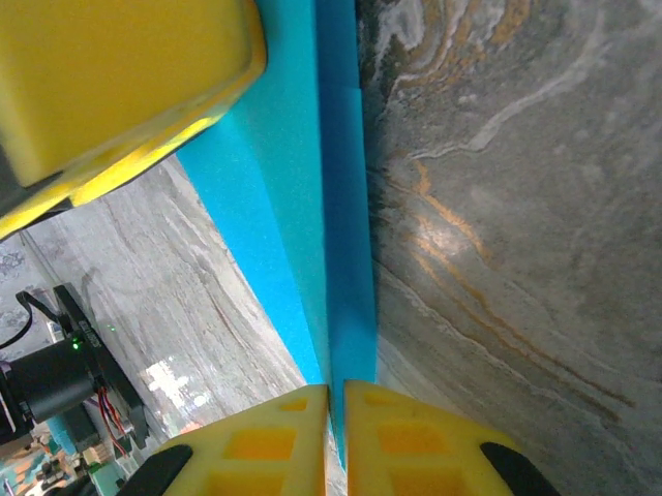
Query: How long would a straight line from point 24,259 to point 316,72 be, in inches? Answer in JSON.
Result: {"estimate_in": 27.5}
Query: What's the camera depth reading for point 198,99, in inches? Answer in JSON.
Result: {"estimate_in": 2.6}
Query: is point 218,135 further away than 2.2 inches from cam
Answer in JSON.
Result: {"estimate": true}
Query: For this photo, is point 24,259 or point 444,166 closer to the camera? Answer in JSON.
Result: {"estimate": "point 444,166"}
Query: Report the depth value at point 511,250. I need it in inches. Answer in JSON.
Result: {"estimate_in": 2.4}
